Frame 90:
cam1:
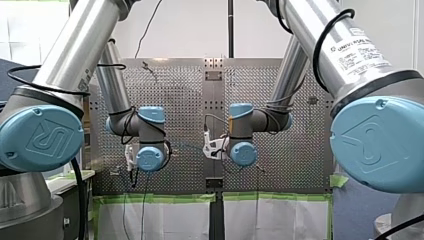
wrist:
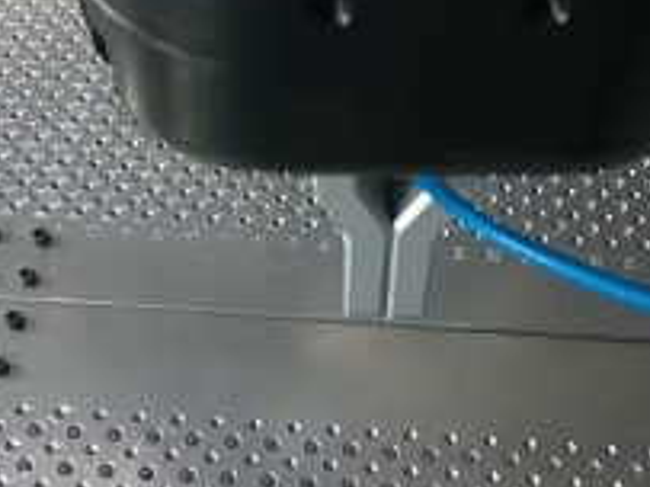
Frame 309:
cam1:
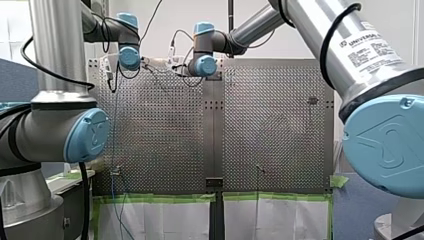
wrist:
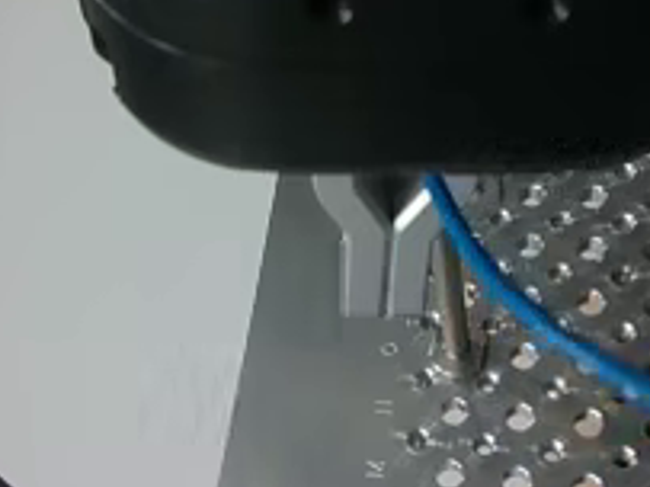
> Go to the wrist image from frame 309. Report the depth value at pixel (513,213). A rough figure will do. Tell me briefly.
334 mm, roughly.
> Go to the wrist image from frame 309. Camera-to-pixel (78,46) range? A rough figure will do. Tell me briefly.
Looks like 421 mm.
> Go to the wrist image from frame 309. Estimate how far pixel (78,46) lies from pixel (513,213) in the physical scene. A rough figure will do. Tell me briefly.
I get 207 mm.
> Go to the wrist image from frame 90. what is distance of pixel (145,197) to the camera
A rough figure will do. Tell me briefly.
Roughly 597 mm from the viewpoint.
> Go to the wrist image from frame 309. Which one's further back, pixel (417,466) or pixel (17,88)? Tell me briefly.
Pixel (17,88) is the more distant one.
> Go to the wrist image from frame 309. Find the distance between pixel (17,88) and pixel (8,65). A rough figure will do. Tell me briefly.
Approximately 14 mm.
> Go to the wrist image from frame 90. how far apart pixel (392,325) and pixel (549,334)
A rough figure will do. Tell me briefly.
Straight line: 87 mm.
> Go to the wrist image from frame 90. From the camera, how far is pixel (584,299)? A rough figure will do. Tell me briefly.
Around 555 mm.
